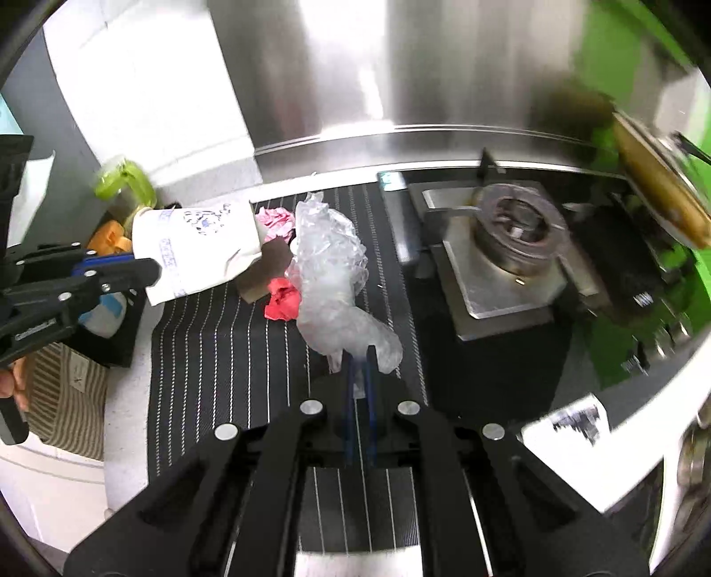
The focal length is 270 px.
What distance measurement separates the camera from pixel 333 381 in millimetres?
96

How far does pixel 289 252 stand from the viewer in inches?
11.33

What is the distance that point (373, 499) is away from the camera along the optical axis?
0.18m

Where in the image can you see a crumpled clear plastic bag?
(331,275)

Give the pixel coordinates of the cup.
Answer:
(200, 249)

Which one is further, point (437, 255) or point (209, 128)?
point (209, 128)

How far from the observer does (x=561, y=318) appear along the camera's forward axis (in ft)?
0.70

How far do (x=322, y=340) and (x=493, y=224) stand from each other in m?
0.23

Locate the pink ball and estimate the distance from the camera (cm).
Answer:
(278, 222), 31.1 cm

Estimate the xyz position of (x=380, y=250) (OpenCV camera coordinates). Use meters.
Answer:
(0.028, -0.042, 0.308)

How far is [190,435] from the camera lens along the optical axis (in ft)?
0.69

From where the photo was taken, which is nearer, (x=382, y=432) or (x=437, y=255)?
(x=382, y=432)

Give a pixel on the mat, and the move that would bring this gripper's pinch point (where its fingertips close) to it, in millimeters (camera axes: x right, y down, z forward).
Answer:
(222, 355), offset (-140, 34, 127)

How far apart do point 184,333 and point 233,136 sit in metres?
0.29

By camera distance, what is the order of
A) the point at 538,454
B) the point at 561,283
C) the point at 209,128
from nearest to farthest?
1. the point at 538,454
2. the point at 561,283
3. the point at 209,128

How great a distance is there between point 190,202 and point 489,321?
0.49 metres

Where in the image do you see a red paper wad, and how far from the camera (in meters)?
[282, 300], 0.249 meters

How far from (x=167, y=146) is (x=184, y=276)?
0.33 m

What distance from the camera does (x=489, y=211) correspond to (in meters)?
0.27

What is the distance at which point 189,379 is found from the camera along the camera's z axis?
24.4cm

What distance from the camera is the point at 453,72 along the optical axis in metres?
0.28

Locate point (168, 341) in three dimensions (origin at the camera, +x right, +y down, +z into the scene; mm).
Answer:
(-224, 63, 267)
